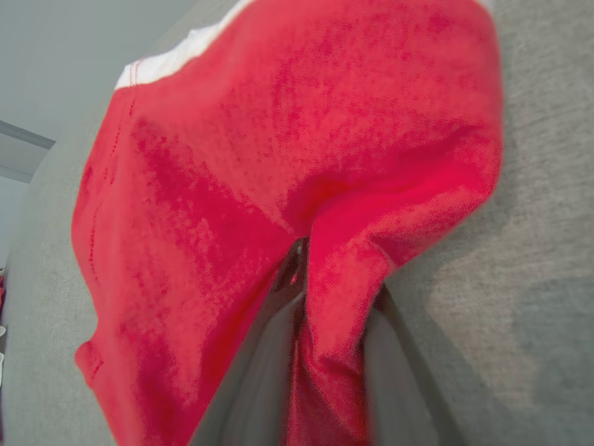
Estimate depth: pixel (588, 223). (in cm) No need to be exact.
7 cm from the camera.

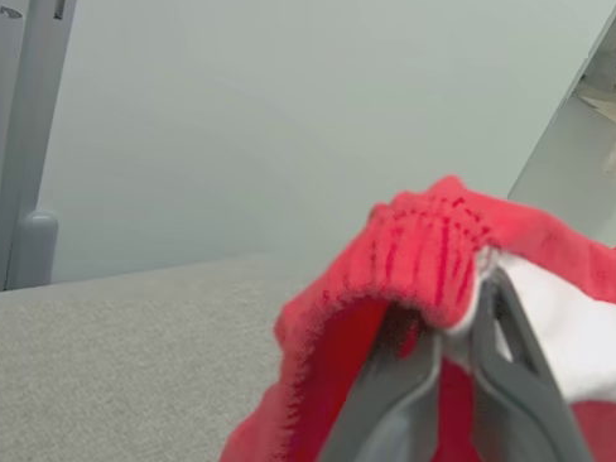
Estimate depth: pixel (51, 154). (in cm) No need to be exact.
73 cm from the camera.

